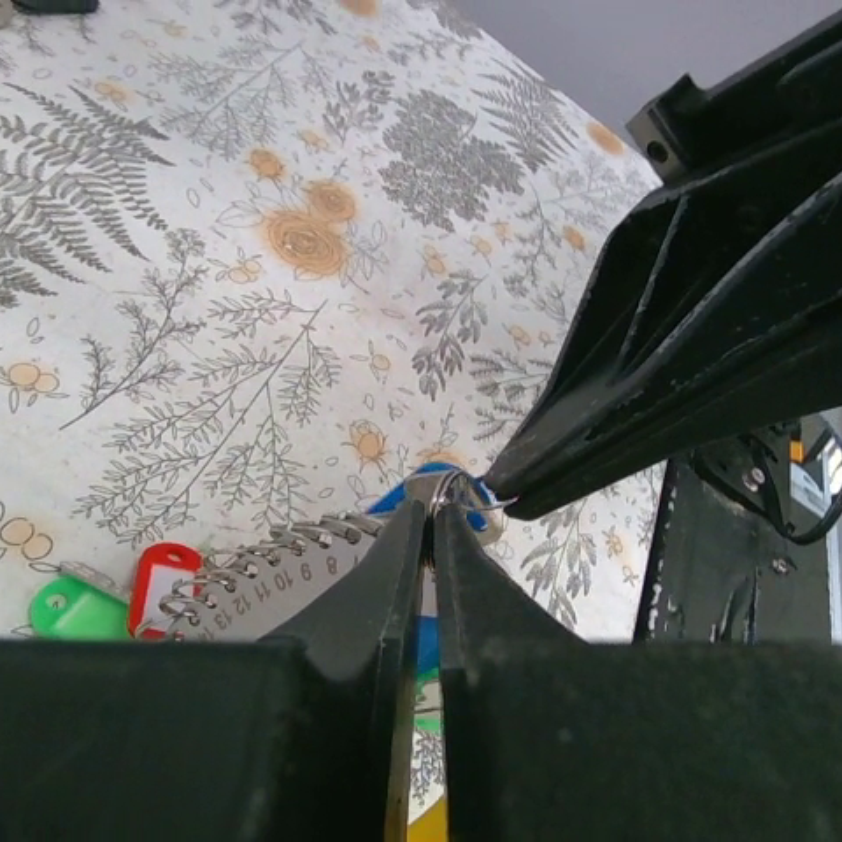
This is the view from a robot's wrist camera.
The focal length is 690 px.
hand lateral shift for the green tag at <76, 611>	Left by 11.0 cm
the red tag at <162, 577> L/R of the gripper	Left
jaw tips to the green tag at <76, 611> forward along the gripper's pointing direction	1.0 cm
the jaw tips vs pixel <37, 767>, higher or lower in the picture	Higher
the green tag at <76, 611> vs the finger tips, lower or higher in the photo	Lower
